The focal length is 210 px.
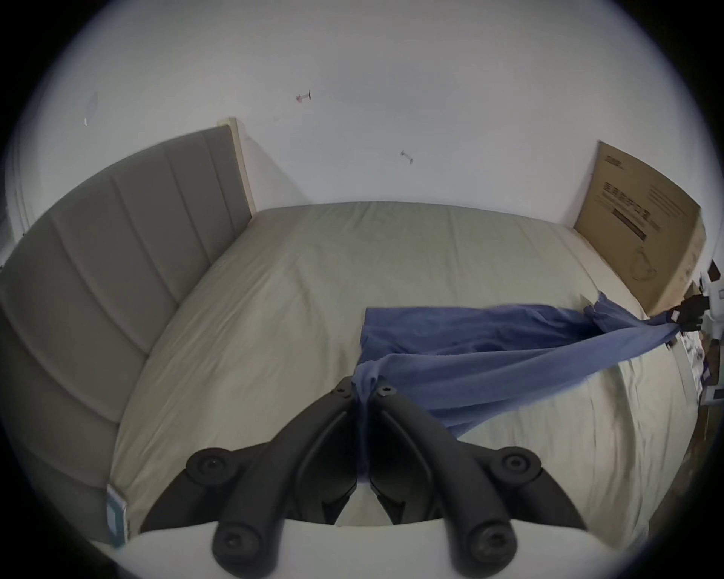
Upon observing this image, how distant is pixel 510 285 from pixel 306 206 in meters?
0.685

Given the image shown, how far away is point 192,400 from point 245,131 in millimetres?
809

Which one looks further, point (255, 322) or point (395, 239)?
point (395, 239)

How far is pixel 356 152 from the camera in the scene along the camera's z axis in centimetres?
61.9

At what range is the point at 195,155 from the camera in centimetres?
36.9

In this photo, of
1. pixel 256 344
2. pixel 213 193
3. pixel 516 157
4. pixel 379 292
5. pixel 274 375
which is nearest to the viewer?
pixel 274 375

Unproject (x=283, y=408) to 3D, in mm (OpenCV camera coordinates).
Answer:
(-101, 152, 239)

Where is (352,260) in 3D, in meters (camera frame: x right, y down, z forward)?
(-0.021, -0.064, 0.458)

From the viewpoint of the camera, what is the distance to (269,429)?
21.6 centimetres

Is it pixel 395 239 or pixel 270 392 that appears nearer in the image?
pixel 270 392

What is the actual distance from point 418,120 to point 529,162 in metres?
0.459

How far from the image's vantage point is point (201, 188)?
16.65 inches

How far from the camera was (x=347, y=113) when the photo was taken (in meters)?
0.526

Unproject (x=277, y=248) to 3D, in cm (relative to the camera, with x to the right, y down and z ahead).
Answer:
(-21.7, -10.6, 51.4)

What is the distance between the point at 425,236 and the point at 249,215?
0.611m

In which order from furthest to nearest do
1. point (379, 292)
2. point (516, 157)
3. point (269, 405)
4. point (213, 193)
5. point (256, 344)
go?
point (516, 157) → point (213, 193) → point (379, 292) → point (256, 344) → point (269, 405)

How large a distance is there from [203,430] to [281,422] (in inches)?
4.87

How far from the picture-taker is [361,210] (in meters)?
0.667

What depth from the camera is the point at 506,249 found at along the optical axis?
0.496 metres

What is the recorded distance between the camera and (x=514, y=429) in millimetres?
196

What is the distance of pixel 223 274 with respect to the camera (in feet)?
1.482

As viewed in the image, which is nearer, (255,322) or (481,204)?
(255,322)

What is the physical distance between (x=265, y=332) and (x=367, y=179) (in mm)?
606
